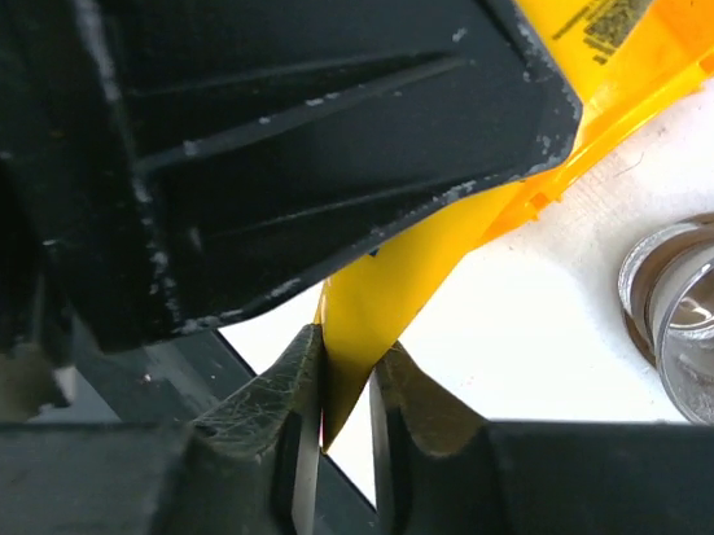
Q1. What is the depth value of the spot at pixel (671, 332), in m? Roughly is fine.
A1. 0.28m

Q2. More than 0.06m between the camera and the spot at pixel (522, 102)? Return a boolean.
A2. true

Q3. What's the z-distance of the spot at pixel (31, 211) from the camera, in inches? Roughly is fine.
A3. 2in

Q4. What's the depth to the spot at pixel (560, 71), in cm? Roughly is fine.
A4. 8cm

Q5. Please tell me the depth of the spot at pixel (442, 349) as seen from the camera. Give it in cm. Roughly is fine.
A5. 35cm

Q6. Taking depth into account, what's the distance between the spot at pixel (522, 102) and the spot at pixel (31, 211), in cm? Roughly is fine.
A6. 7cm

